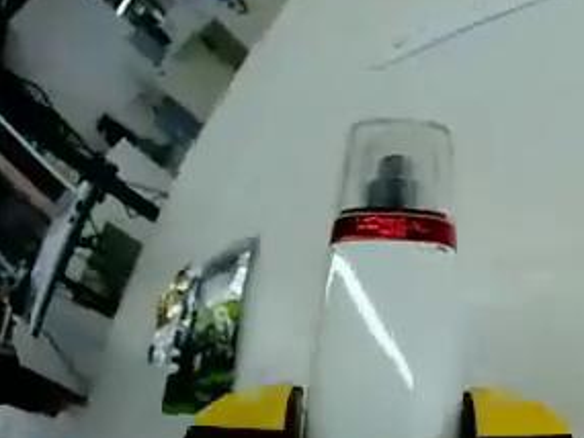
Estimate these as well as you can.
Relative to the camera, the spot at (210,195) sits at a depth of 56cm.
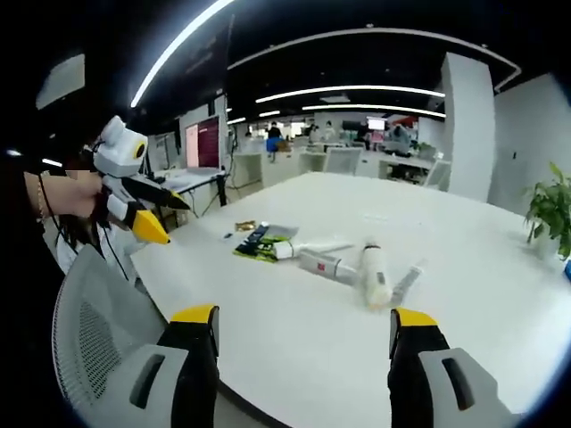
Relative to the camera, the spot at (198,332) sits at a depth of 7cm.
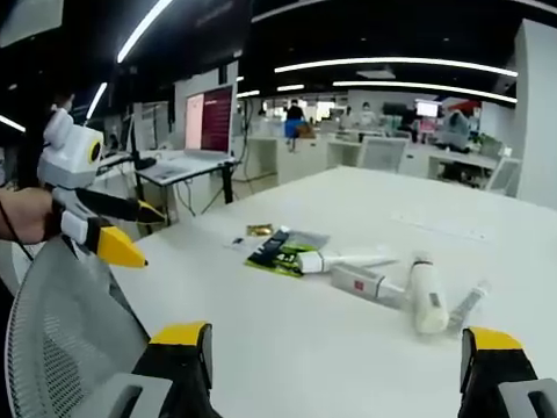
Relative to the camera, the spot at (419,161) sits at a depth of 214cm.
